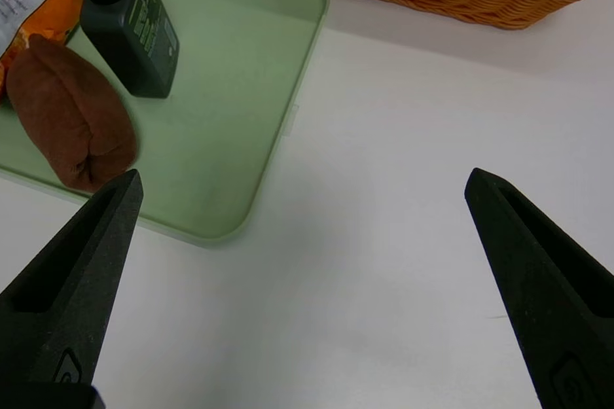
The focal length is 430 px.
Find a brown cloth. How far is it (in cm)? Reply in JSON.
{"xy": [63, 95], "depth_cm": 30.9}
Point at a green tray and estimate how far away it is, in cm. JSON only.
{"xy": [246, 7], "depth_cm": 39.8}
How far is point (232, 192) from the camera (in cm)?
34.7
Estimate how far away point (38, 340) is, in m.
0.066
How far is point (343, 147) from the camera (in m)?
0.352
